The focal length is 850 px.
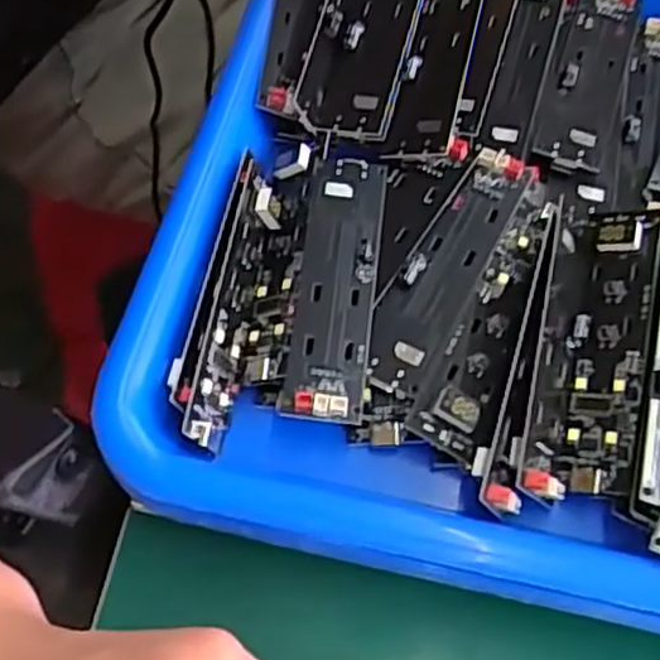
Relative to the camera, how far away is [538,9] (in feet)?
1.061

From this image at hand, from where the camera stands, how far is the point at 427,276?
274 mm

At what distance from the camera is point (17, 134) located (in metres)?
0.599

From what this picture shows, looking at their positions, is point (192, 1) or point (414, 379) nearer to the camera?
point (414, 379)

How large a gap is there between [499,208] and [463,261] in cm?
2.4

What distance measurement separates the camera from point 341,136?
29.1 cm

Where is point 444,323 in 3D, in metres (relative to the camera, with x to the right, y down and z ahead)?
(0.036, -0.002, 0.265)

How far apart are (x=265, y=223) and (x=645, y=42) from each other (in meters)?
0.171

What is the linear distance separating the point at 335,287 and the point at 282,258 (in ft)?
0.080

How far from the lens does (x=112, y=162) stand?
58.0cm

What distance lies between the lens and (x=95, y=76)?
0.562 m

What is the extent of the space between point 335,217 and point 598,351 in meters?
0.093

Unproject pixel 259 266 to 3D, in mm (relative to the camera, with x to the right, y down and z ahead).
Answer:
(-23, -21, 277)

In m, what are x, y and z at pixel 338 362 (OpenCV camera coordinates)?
(0.003, 0.010, 0.254)

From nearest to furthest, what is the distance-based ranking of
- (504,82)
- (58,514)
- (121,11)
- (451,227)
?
(58,514) < (451,227) < (504,82) < (121,11)

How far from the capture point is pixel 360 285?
10.52 inches

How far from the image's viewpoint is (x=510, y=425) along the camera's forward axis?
24.3 centimetres

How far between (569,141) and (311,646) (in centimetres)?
18.6

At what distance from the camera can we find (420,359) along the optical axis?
261 mm

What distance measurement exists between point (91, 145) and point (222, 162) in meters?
0.322

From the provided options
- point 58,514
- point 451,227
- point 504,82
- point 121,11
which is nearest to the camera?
point 58,514

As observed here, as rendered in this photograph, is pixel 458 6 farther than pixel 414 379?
Yes

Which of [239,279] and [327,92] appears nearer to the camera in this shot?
[239,279]
